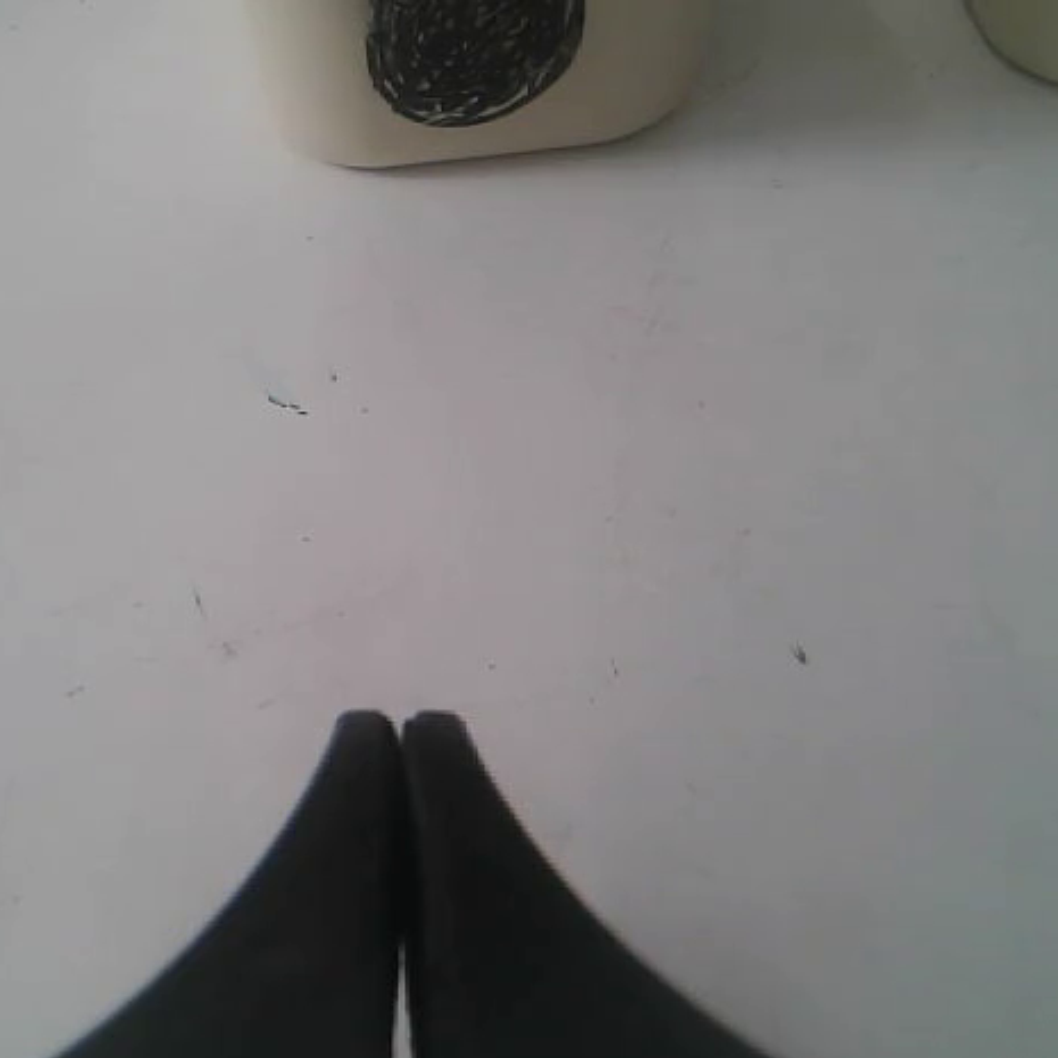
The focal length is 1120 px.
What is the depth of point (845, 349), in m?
0.30
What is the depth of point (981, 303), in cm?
31.3
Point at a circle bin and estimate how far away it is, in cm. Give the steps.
Location: (478, 78)
Edge pixels: (267, 83), (690, 83)
Apparent size = 690 - 267 = 423 px
Actual size ≈ 13.5 cm
Distance = focal length · actual size / apparent size = 1120 · 13.5 / 423 = 35.7 cm
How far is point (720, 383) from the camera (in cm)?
29.9
